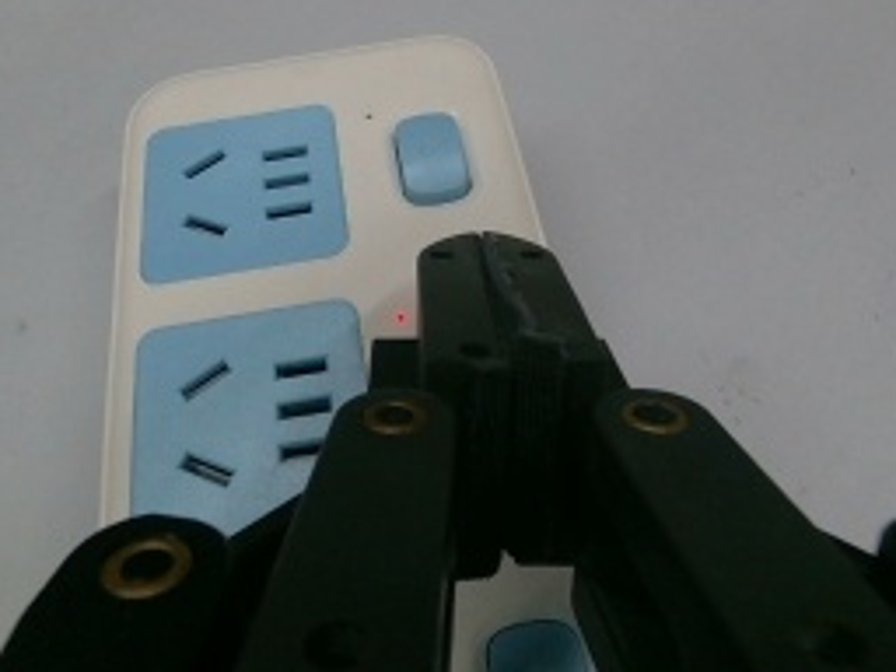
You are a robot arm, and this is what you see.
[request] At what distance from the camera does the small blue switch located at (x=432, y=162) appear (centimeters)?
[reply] approximately 12.9 cm
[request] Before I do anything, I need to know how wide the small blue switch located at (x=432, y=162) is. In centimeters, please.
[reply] approximately 1.2 cm
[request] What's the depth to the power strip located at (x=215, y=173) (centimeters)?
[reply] approximately 13.3 cm
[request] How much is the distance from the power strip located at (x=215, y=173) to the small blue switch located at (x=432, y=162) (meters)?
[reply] approximately 0.038 m
